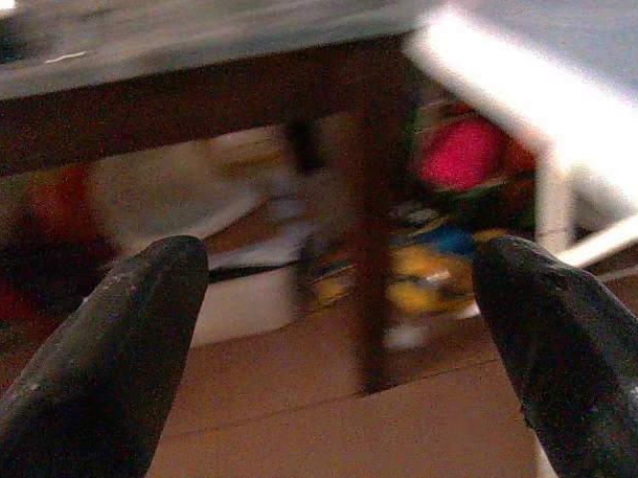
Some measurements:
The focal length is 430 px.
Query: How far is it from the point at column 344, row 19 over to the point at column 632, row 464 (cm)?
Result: 38.4 cm
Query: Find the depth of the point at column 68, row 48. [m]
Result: 0.390 m
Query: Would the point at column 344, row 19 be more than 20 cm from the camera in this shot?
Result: yep
